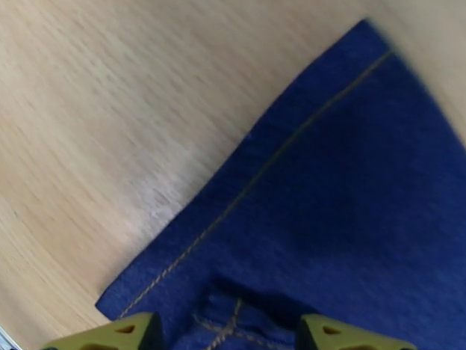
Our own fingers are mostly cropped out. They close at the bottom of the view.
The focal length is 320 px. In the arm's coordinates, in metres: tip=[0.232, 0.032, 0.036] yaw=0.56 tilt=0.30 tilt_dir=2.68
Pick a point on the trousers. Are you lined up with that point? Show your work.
Trousers: at (370, 200)
Spot straight below the gripper: (249, 283)
Error right in the picture ~ 0.043 m
Error up in the picture ~ 0.036 m
Picture right, in the arm's axes = (cos(yaw), sin(yaw)) = (cos(0.56), sin(0.56)) = (0.847, 0.531)
Picture up, in the arm's axes = (-sin(yaw), cos(yaw)) = (-0.531, 0.847)
Move = error right * picture right + error up * picture up = 0.043 * (0.847, 0.531) + 0.036 * (-0.531, 0.847) = (0.017, 0.053) m
Goal = tip + move = (0.232, 0.032) + (0.017, 0.053) = (0.249, 0.085) m
Length of the move = sqrt(0.017**2 + 0.053**2) = 0.056 m
Lined up (within 0.02 m)? 0.056 >= 0.02, so no
